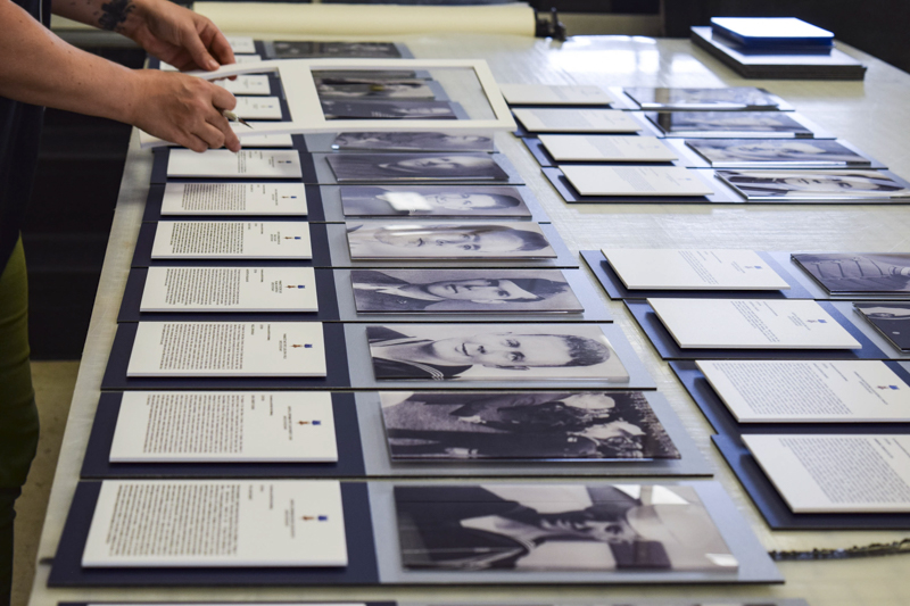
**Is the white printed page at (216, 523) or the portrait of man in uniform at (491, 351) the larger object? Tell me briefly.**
The portrait of man in uniform is physically larger.

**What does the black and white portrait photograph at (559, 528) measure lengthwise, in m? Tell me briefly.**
close to 0.252 meters

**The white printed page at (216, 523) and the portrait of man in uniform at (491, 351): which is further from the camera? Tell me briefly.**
The portrait of man in uniform is deeper.

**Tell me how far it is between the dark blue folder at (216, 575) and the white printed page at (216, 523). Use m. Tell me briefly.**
0.050 meters or so.

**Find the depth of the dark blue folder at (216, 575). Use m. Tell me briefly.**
That's 0.996 meters.

